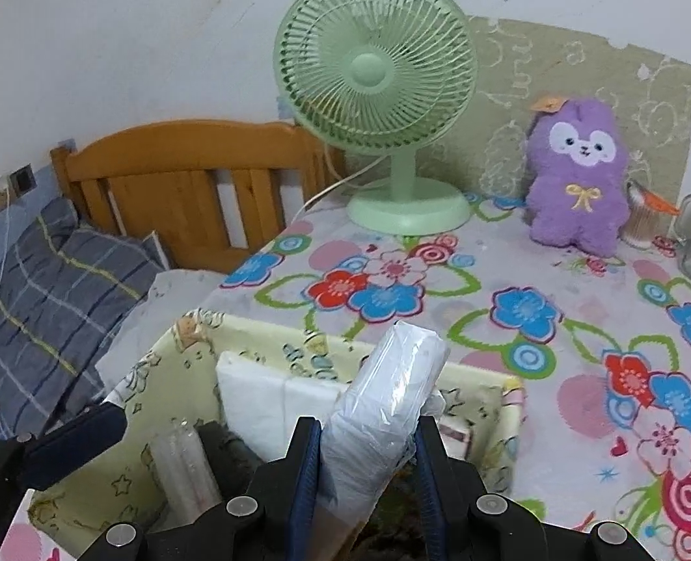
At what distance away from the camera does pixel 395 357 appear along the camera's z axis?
0.12 meters

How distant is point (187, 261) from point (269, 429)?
32.68 inches

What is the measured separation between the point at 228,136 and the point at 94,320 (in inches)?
18.09

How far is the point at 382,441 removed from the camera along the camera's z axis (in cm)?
10.6

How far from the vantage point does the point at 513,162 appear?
561mm

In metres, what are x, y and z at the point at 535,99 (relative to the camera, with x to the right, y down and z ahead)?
(0.269, -0.271, 0.495)

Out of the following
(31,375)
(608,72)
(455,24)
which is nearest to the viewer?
(455,24)

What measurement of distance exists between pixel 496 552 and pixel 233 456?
0.17 meters

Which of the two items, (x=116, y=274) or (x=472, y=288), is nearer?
(x=472, y=288)

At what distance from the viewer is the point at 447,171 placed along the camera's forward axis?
0.62 metres

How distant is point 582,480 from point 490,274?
0.816ft

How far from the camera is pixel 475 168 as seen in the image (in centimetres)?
59.4

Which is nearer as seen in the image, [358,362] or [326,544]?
[326,544]

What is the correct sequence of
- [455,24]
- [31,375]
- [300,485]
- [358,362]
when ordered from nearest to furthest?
[300,485] < [358,362] < [455,24] < [31,375]

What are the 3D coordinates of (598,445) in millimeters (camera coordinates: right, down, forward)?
(182, 114, 228)

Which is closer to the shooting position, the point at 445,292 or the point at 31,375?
the point at 445,292

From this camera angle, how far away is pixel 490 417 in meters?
0.17

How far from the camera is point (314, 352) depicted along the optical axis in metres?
0.21

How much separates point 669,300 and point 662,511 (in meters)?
0.28

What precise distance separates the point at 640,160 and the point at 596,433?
1.478 ft

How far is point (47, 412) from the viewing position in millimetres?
602

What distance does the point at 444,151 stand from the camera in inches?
23.74

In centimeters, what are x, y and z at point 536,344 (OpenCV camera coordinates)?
(16.7, 5.3, 32.1)
